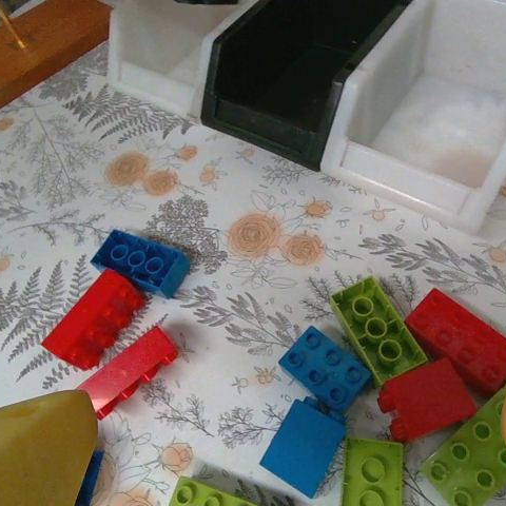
**Question:** If a spotlight sweeping sideways lit the blue brick at [334, 376] first and then the red block at [484, 357], which way was it moving, left or right?
A: left
B: right
**Answer:** B

**Question:** Would a small leftward step of the gripper, as seen by the wrist camera, shrink its side-to-side gap to the red block at [484, 357]?
A: yes
B: no
**Answer:** B

**Question:** If the blue brick at [334, 376] were slid sideways to the nearer side edge of the photo, which edge would it reach, left or right?
A: right
B: left
**Answer:** A

